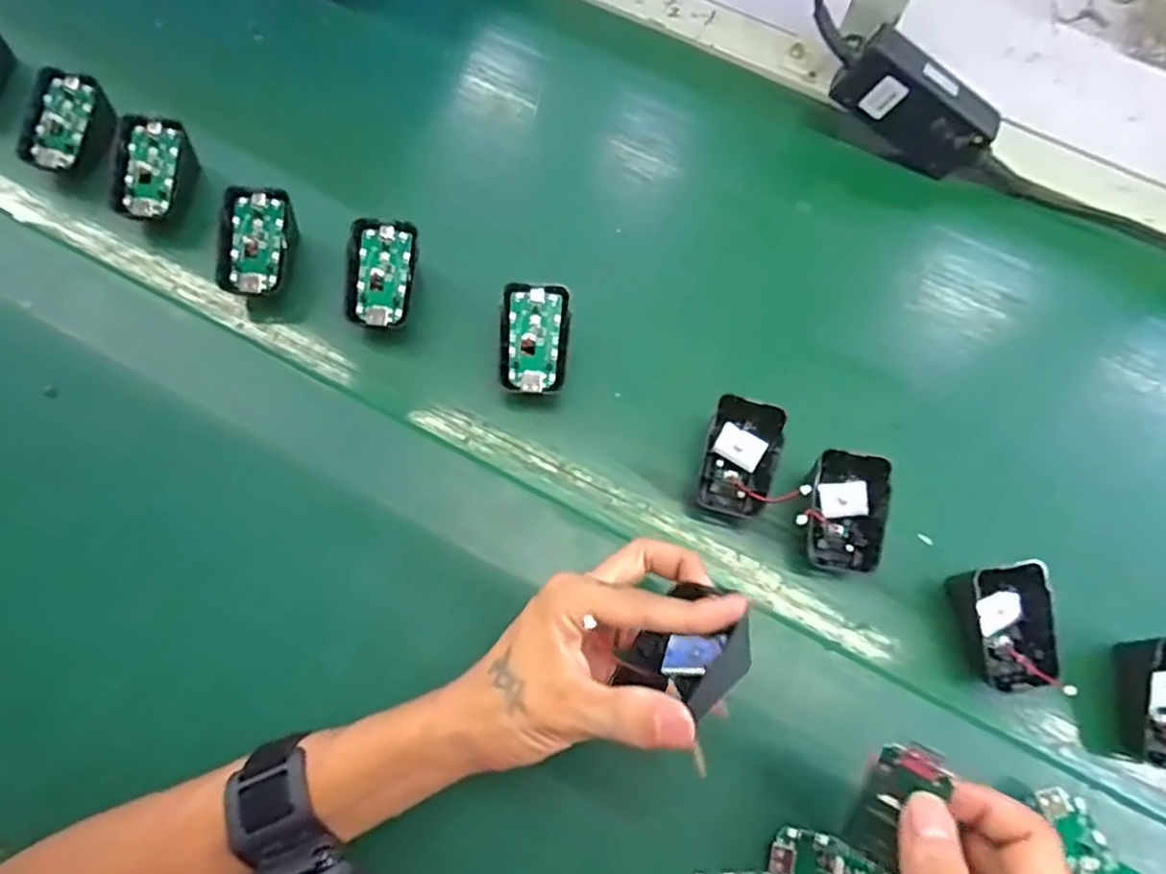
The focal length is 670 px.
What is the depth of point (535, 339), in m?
0.415
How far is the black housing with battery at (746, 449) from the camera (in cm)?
40.5
